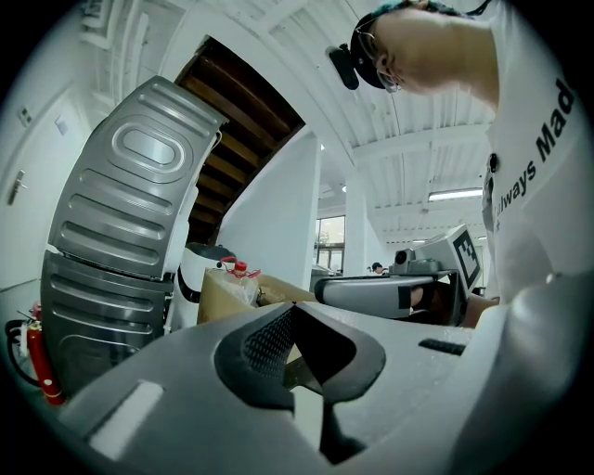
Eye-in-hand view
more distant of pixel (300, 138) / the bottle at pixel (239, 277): Pixel (300, 138).
